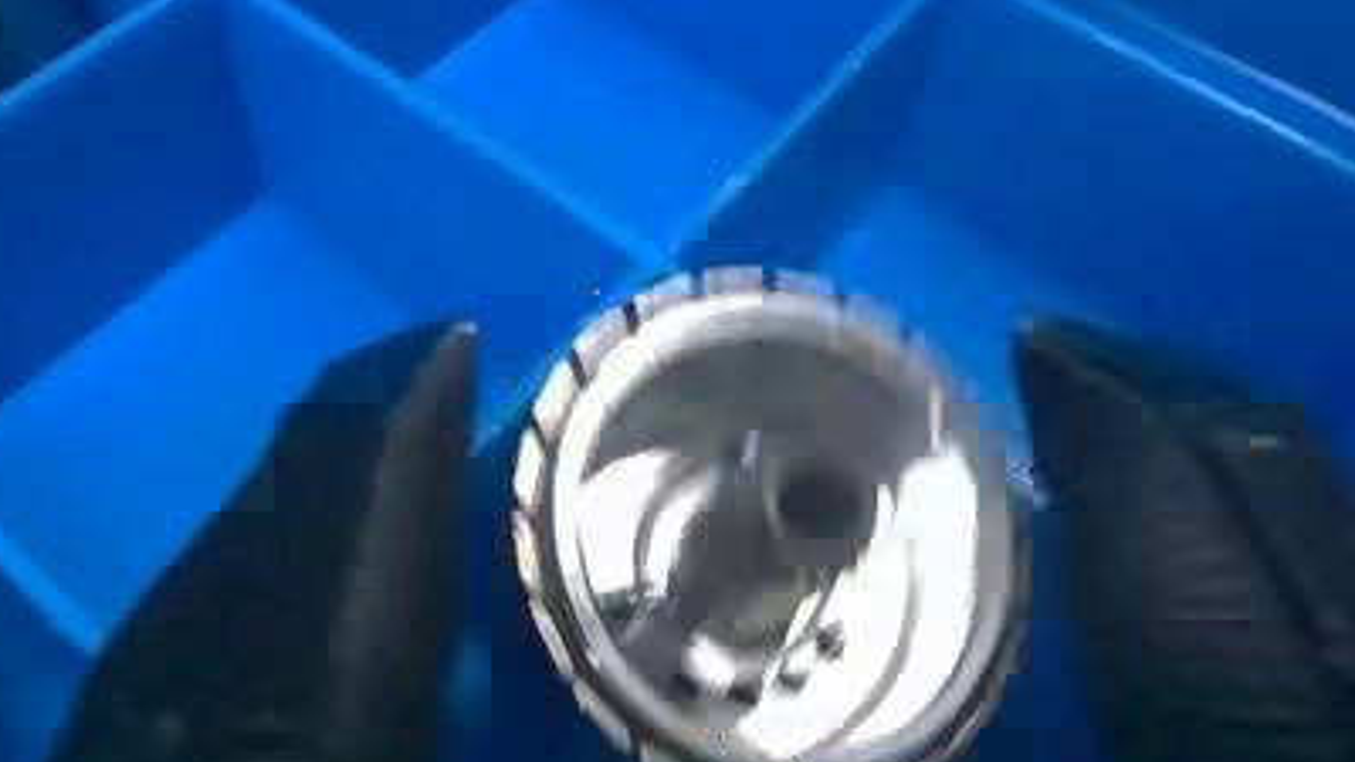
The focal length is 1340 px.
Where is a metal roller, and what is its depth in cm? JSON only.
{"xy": [770, 530], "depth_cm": 9.6}
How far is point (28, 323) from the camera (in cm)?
14.3
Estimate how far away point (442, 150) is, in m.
0.13
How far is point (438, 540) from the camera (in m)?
0.09
